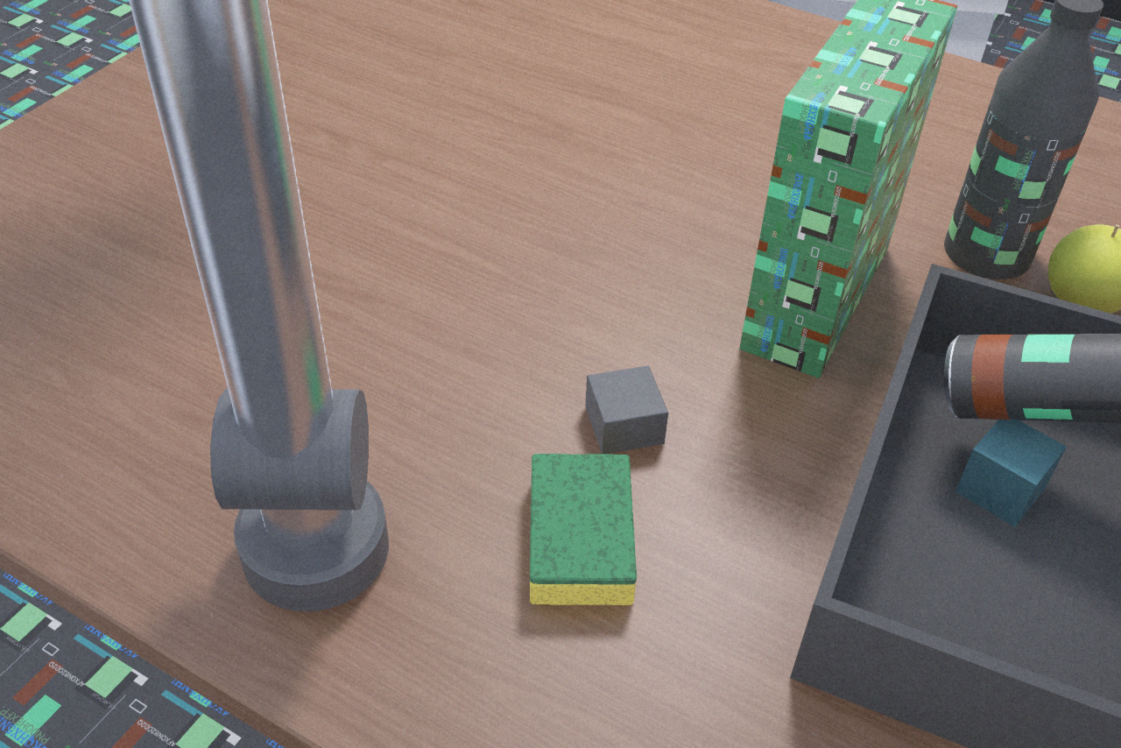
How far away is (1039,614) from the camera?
678mm

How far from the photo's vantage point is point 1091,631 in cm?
67.1

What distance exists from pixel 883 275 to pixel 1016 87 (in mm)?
169

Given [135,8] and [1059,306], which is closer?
[135,8]

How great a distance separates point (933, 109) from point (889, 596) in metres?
0.549

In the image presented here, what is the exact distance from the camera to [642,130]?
102.6 centimetres

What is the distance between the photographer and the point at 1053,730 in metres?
0.582

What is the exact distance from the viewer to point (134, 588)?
26.85 inches

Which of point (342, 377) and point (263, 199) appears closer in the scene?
point (263, 199)

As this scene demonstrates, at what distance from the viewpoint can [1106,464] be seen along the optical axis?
76.0 cm

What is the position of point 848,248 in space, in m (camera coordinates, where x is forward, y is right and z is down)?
(0.731, 0.182, -0.079)

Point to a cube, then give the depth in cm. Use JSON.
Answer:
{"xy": [1010, 469], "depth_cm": 70.1}

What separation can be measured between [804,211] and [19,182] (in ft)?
2.113

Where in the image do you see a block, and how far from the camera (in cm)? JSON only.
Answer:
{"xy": [626, 409], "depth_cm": 74.7}

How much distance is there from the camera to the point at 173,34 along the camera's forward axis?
1.424 ft

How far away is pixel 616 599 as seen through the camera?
0.674m

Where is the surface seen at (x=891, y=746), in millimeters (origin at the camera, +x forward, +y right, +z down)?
(622, 178, 201)

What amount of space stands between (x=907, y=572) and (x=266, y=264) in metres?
0.421

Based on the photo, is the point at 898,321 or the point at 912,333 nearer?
the point at 912,333
